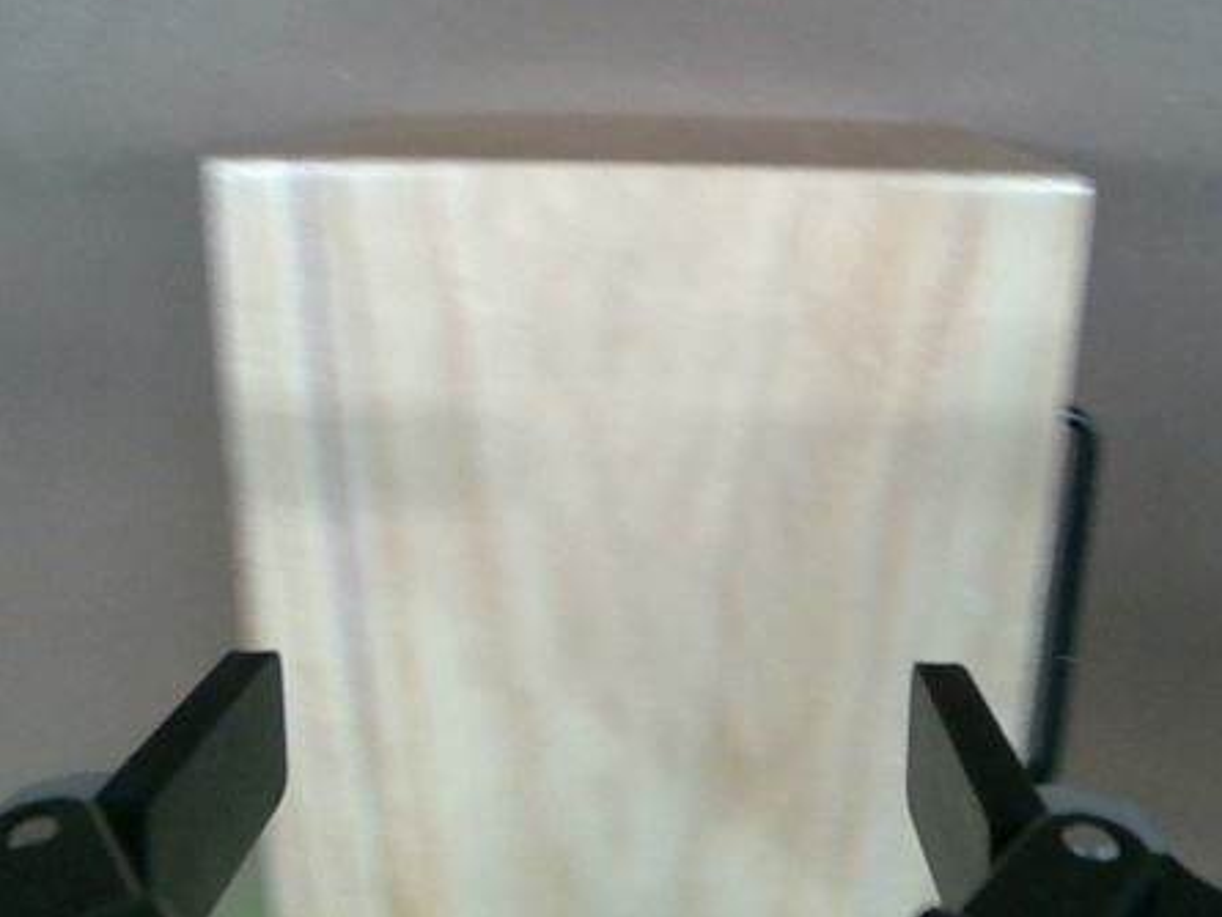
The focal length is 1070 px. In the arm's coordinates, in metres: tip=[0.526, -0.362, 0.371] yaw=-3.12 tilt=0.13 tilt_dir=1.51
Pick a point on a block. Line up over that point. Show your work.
Block: at (641, 432)
Going straight down, the gripper lands at: (636, 405)
Offset right in the picture: about 0.002 m
Offset up in the picture: about -0.009 m
Picture right, in the arm's axes = (cos(yaw), sin(yaw)) = (cos(-3.12), sin(-3.12)) = (-1.000, -0.022)
Picture up, in the arm's axes = (-sin(yaw), cos(yaw)) = (0.022, -1.000)
Move = offset right * picture right + offset up * picture up = 0.002 * (-1.000, -0.022) + (-0.009) * (0.022, -1.000) = (-0.002, 0.009) m
Target = tip + move = (0.526, -0.362) + (-0.002, 0.009) = (0.524, -0.353) m
Length of the move = sqrt((-0.002)^2 + 0.009^2) = 0.009 m
Lined up before the move (within 0.02 m)? 0.009 < 0.02, so yes
